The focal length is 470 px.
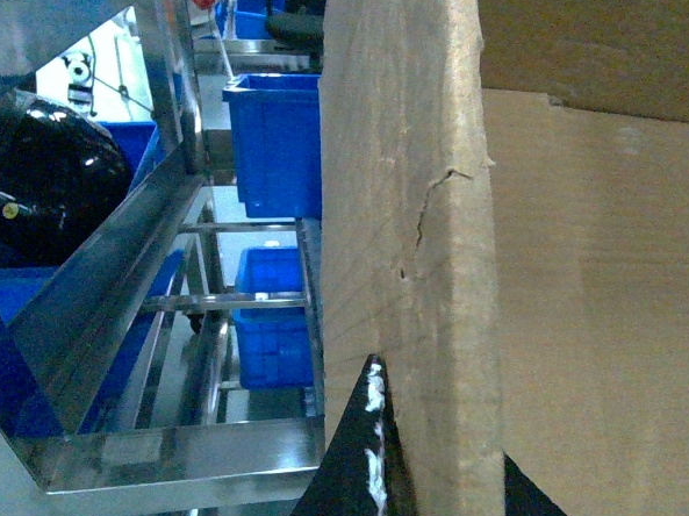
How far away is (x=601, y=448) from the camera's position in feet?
0.81

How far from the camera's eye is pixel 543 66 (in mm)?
279

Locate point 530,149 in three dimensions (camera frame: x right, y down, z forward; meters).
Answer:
(0.118, -0.069, 0.297)

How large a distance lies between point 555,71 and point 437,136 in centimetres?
26.3

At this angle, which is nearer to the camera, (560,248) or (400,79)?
(400,79)

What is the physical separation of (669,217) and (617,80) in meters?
0.10

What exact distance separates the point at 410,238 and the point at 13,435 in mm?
303

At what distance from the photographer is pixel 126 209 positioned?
58.1 centimetres

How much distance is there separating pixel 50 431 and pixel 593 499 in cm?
32.3

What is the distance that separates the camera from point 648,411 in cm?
26.1

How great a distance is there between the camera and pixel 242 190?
0.68 metres

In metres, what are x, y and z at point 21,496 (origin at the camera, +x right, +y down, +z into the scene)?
(-0.181, 0.135, 0.264)

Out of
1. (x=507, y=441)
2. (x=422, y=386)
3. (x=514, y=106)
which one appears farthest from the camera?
(x=514, y=106)

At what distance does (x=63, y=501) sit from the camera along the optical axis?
27.7 centimetres

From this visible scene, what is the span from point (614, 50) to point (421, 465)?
11.01 inches

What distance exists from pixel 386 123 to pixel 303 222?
63.3 cm

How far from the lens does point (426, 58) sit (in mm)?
72

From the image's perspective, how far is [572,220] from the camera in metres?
0.29

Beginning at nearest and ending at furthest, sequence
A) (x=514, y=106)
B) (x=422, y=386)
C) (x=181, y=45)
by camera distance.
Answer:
(x=422, y=386), (x=514, y=106), (x=181, y=45)

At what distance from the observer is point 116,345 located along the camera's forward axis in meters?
0.43

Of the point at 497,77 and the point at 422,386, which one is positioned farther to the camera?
the point at 497,77

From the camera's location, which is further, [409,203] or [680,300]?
[680,300]

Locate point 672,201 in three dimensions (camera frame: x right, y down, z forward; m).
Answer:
(0.223, -0.039, 0.314)
